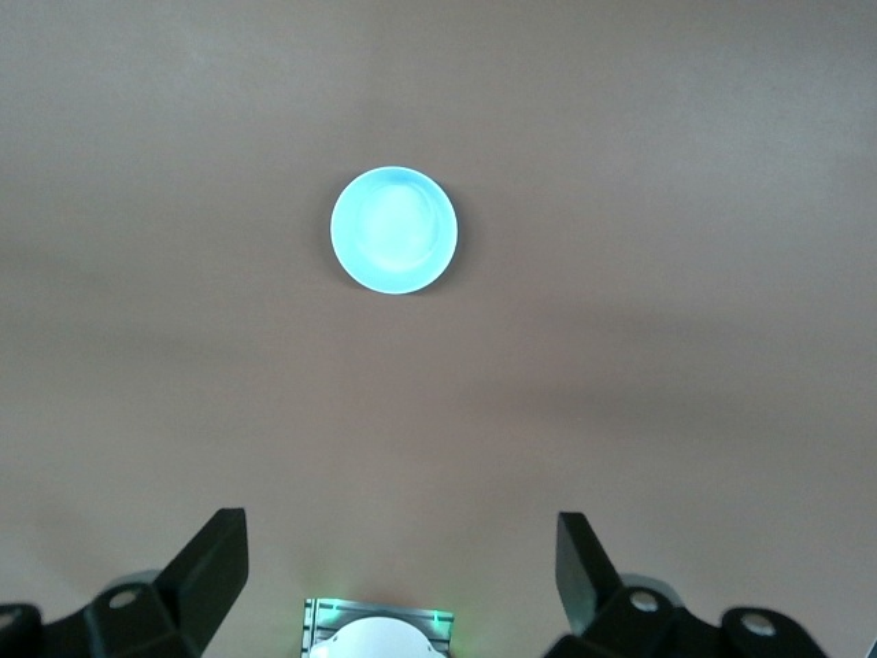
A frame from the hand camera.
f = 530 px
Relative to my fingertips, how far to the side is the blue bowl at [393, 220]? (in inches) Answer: Maybe 1.3 in left.
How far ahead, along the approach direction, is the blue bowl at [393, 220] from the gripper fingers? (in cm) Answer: 39.2 cm.
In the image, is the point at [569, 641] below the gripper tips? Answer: Yes.
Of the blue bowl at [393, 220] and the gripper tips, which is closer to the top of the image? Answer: The blue bowl at [393, 220] is nearer the top of the image than the gripper tips.
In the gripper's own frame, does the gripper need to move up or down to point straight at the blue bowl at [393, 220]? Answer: It's up in the gripper's frame.
